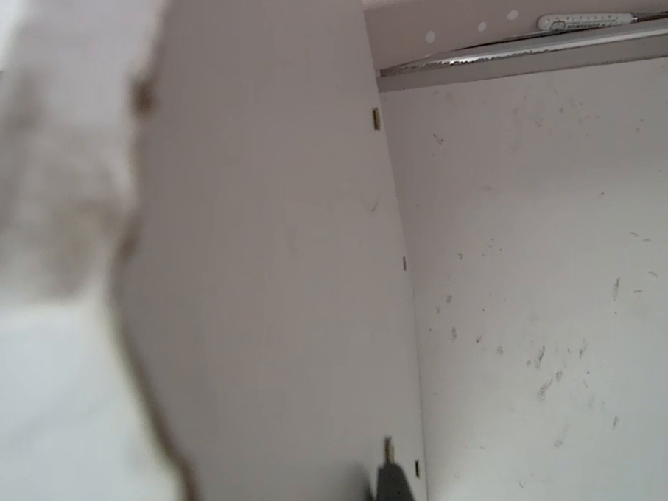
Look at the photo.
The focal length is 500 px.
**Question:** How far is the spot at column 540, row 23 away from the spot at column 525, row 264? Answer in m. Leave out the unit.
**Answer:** 0.241

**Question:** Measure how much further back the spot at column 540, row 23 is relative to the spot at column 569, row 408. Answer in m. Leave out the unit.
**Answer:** 0.132

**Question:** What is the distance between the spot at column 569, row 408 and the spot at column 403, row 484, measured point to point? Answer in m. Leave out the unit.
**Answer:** 0.307

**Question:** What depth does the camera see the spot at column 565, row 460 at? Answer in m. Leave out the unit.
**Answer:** 0.338

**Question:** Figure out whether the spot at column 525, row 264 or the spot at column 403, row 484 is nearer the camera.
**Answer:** spot at column 403, row 484

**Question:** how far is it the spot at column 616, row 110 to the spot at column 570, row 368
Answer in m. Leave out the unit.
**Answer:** 0.211

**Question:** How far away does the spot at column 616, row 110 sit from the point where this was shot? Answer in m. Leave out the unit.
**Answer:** 0.423

